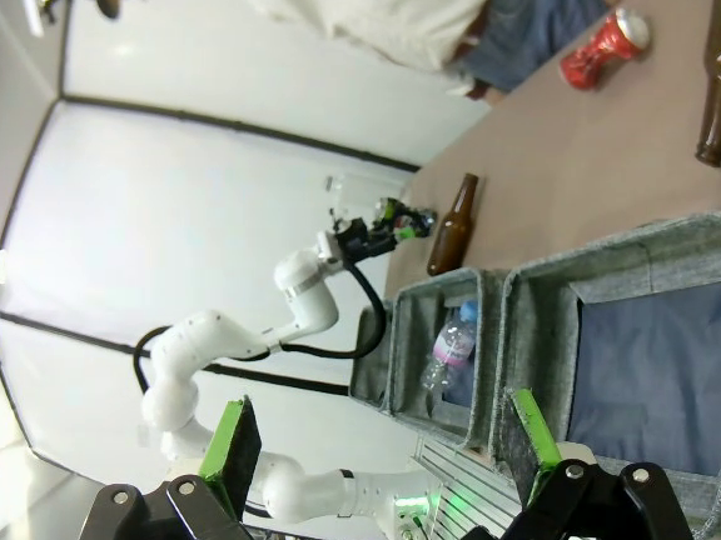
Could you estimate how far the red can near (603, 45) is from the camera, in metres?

0.412 m

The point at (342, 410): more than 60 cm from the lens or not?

yes

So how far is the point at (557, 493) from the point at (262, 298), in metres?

1.482 m

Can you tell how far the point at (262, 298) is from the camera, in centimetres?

151.9 cm

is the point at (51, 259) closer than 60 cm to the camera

no

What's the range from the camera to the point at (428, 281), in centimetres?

65.7 cm

